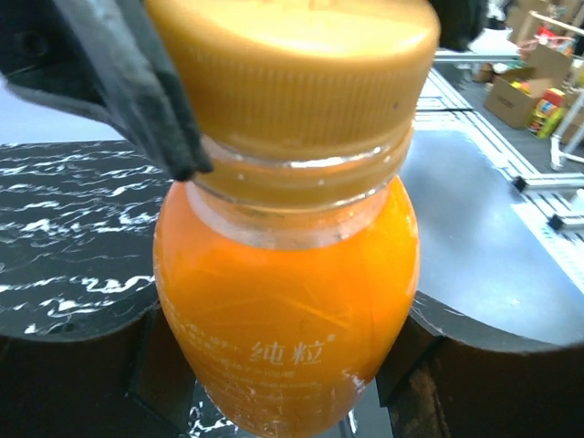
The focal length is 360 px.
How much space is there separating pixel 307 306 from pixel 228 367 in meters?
0.024

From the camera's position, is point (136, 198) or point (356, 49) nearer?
point (356, 49)

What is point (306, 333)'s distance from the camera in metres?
0.071

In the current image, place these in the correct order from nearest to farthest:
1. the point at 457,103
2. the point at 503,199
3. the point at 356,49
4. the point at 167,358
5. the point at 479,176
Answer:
the point at 356,49 < the point at 167,358 < the point at 503,199 < the point at 479,176 < the point at 457,103

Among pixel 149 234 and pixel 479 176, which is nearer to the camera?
pixel 149 234

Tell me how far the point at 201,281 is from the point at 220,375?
2.6cm

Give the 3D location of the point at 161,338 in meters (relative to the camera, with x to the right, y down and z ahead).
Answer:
(-0.034, 0.030, 0.092)

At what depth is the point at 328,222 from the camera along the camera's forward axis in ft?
0.206

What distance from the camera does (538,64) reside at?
2.597m

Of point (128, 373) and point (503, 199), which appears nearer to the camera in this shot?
point (128, 373)

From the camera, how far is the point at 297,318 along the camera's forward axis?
0.227 feet

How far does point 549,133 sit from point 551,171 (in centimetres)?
52.3

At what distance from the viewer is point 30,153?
0.732 m

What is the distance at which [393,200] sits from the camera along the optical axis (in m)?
0.077

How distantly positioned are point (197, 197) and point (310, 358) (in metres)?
0.040

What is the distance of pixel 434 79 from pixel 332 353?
1.187m

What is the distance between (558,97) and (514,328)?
2610 millimetres

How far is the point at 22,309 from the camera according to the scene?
480 millimetres

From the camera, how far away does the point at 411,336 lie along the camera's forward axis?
0.088m

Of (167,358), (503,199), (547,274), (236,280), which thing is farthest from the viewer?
(503,199)

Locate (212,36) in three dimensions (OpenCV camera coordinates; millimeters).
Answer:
(-9, -21, 40)

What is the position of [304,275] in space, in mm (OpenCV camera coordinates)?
(2, 10, 66)

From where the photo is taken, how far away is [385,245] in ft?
0.241
